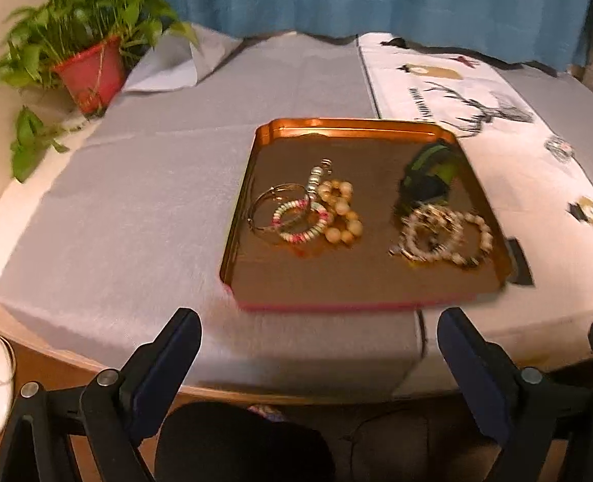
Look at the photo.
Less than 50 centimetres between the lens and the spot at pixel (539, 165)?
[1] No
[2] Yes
2
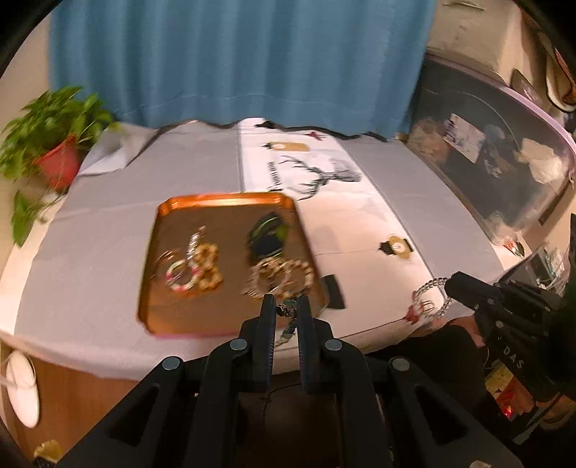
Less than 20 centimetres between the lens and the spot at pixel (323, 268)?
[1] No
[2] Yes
1
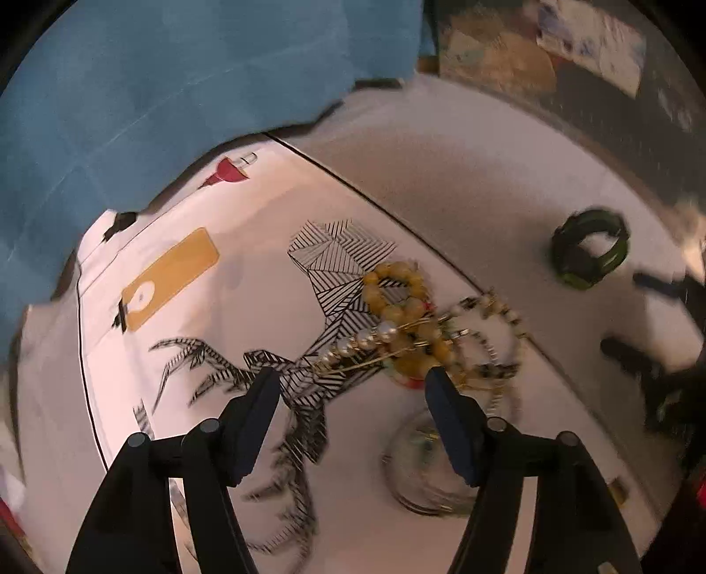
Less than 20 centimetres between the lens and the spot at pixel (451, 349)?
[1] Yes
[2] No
1
